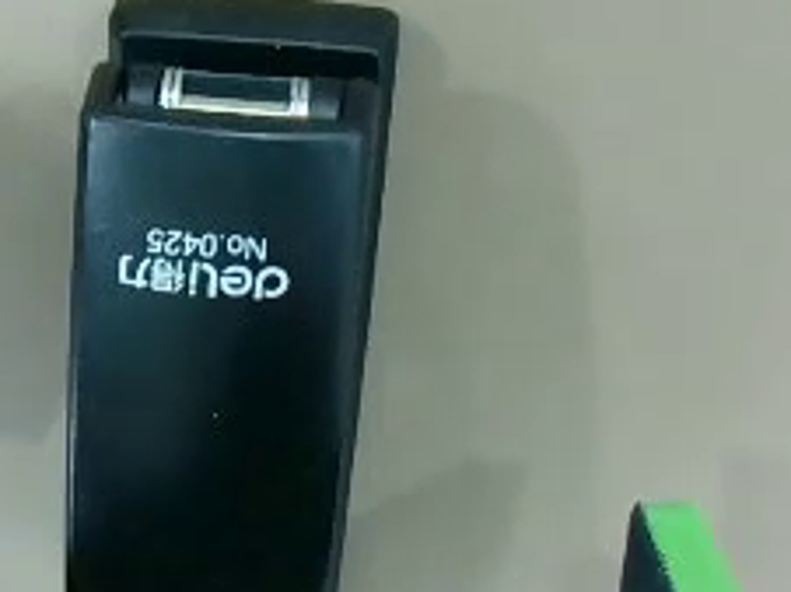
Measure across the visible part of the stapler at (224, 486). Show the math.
Actual span ≈ 2.9 cm
Endpoints: (67, 470), (349, 499)
Span in pixels = sqrt((349 - 67)^2 + (499 - 470)^2) = 283 px
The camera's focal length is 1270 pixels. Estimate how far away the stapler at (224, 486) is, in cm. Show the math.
Distance = focal length * actual span / span in pixels = 1270 * 2.9 / 283 = 13.0 cm
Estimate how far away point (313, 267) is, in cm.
12.0
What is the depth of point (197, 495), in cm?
12.8
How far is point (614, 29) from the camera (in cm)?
14.2
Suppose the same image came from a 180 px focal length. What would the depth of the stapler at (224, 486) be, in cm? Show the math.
Distance = focal length * actual span / span in pixels = 180 * 2.9 / 283 = 1.8 cm
